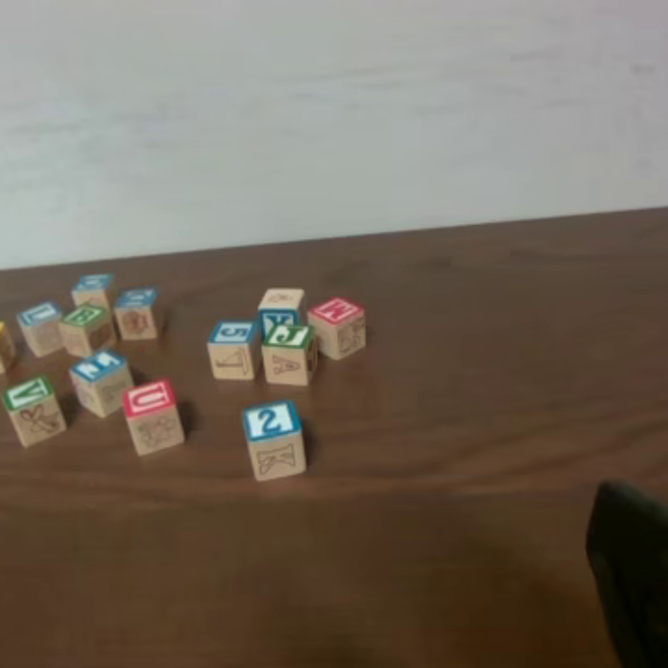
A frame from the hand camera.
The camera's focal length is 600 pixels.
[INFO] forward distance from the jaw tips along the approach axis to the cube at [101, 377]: 272 mm
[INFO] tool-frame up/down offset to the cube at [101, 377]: down: 119 mm
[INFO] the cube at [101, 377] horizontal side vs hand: left
